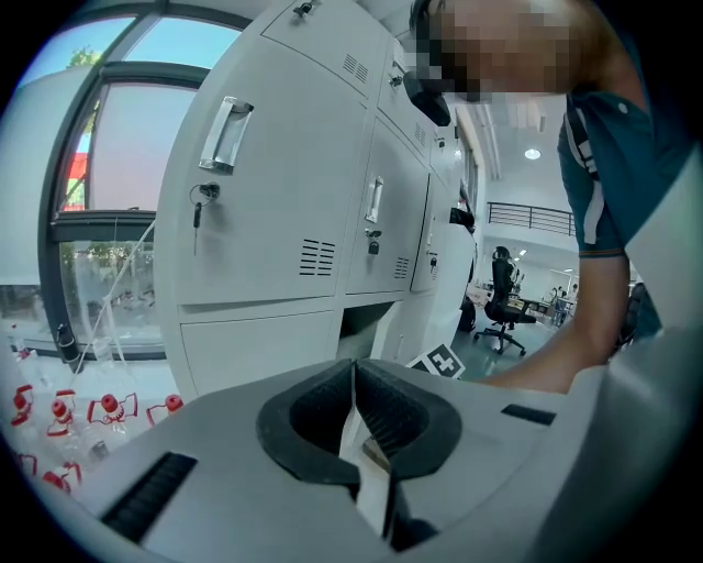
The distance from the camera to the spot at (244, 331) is 0.23m.
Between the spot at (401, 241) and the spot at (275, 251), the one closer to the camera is the spot at (275, 251).
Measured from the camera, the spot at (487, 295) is 3.51m away.
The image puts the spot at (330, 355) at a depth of 0.37m.
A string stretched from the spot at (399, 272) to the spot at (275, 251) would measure 0.37m.
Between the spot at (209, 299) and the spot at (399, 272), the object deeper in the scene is the spot at (399, 272).
